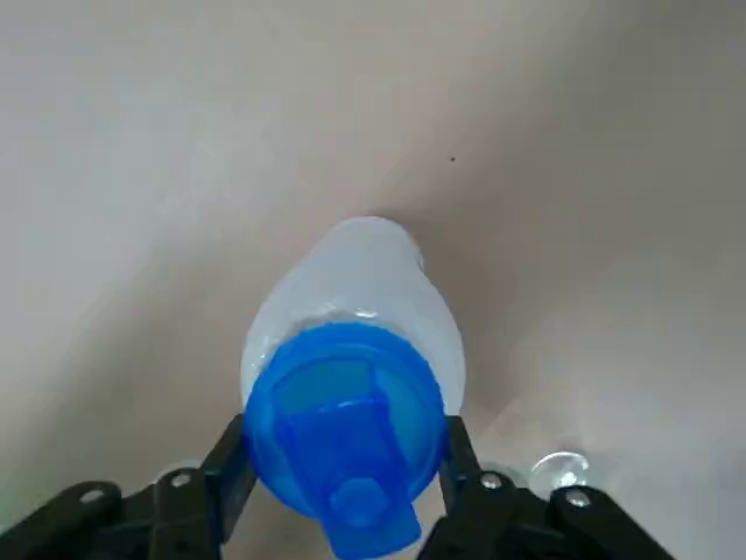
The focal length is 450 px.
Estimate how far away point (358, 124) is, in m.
0.362
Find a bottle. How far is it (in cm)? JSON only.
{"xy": [353, 372], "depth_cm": 13.0}
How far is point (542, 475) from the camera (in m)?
0.426
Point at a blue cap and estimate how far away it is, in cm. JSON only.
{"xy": [345, 419], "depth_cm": 12.6}
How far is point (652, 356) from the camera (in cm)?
39.5
